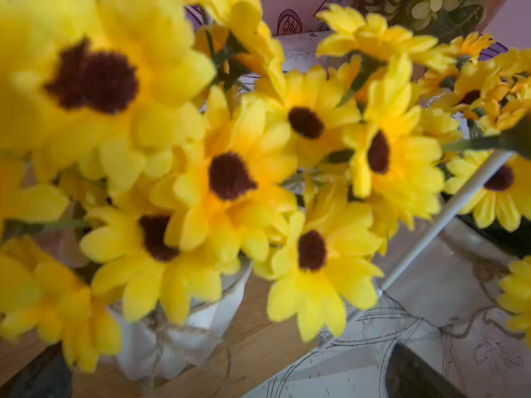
Relative to the end effector, the sunflower pot @ <446, 286> falls on the right.
In the gripper's forward direction, the gap from the tips to the sunflower pot @ <446, 286> measures 0.091 m.
